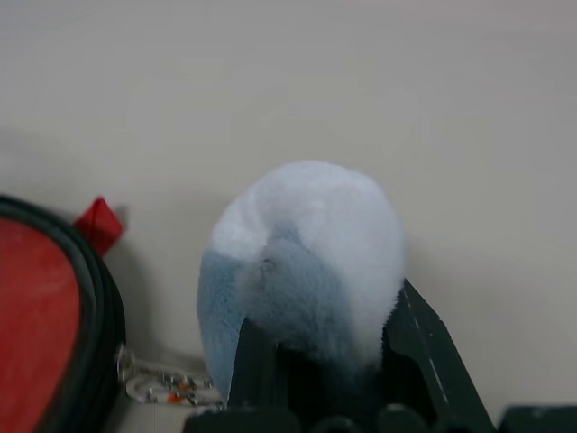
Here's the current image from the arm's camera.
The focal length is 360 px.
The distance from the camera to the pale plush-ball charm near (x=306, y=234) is 0.069 m.
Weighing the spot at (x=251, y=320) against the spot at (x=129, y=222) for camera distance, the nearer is the spot at (x=251, y=320).
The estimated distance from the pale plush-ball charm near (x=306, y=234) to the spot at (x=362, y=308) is 0.017 m.
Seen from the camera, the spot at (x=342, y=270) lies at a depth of 0.064 m.
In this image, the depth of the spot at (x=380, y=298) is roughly 0.065 m.
